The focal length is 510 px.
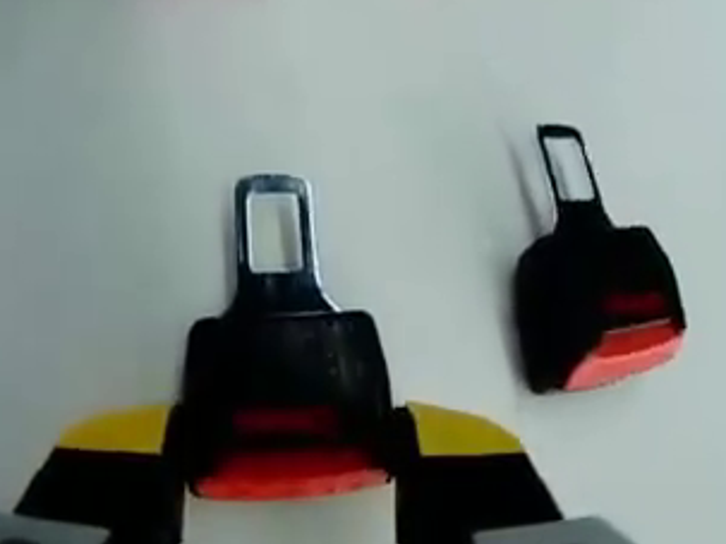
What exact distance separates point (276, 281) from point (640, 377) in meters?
0.13

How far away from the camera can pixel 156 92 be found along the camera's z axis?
0.16m

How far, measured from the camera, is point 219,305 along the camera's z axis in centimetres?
14.2

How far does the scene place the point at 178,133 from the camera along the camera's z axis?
0.509 feet

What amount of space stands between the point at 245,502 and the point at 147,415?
47 millimetres

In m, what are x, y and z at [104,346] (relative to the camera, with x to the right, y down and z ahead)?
(-0.072, 0.024, 0.131)

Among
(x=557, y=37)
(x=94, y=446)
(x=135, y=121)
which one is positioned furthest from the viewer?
(x=557, y=37)

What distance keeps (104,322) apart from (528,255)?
12.9 centimetres

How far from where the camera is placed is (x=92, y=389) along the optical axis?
0.13m

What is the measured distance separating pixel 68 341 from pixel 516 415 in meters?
0.14

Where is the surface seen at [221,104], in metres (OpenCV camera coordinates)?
(-0.048, -0.057, 0.161)

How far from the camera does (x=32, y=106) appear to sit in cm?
14.7

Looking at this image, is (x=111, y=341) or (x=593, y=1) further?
(x=593, y=1)

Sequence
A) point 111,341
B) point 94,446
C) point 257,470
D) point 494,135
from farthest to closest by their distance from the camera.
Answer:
point 494,135 > point 111,341 > point 257,470 > point 94,446

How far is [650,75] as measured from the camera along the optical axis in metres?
0.21

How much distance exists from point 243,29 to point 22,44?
9.2 centimetres

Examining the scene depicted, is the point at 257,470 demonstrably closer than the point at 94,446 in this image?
No

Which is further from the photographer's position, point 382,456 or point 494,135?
point 494,135

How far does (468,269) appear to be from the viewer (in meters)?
0.16

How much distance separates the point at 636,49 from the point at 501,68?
93 millimetres

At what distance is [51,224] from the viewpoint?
138 mm

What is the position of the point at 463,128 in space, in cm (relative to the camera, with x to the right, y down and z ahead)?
(3.7, -5.0, 17.6)

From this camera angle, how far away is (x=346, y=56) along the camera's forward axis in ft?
0.58
